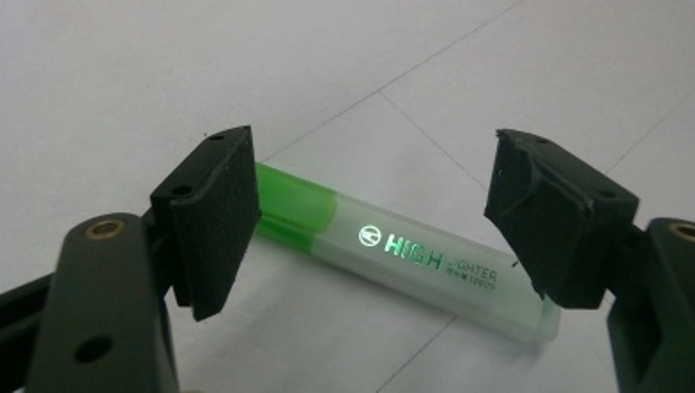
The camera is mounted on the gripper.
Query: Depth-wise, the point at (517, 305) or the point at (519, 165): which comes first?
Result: The point at (519, 165).
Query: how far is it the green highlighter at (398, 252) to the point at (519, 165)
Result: Roughly 1.9 inches.
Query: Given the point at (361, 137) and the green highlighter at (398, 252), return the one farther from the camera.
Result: The point at (361, 137).
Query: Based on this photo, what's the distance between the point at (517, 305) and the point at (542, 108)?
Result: Roughly 3.8 inches.
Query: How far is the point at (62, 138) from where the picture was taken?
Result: Roughly 6.4 inches.
